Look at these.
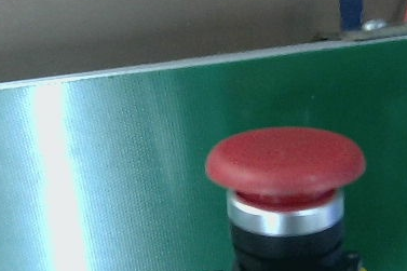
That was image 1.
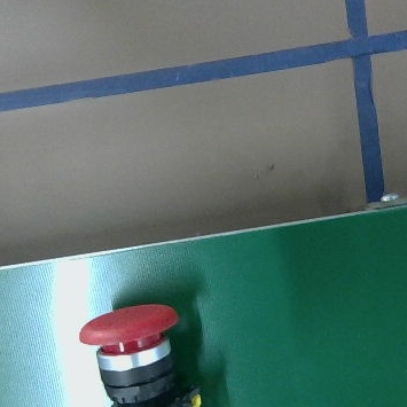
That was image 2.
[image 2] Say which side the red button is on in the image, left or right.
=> Left
